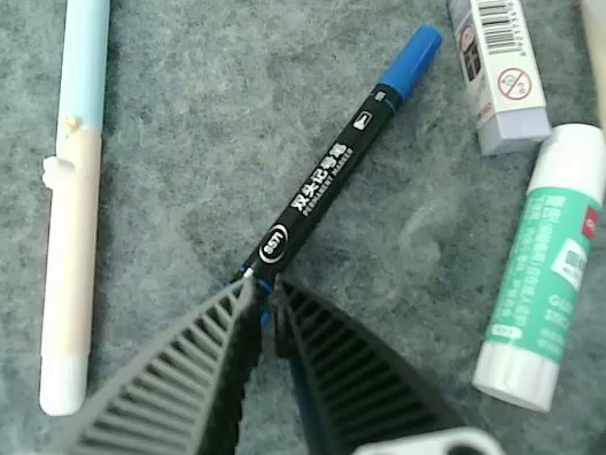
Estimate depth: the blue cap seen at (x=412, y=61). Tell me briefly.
Roughly 0.165 metres.
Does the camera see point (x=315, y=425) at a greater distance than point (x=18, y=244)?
nope
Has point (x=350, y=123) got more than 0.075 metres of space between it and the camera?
yep
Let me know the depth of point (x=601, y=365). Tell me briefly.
Around 0.156 metres.
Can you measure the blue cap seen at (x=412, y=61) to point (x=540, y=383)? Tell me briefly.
About 0.102 metres apart.
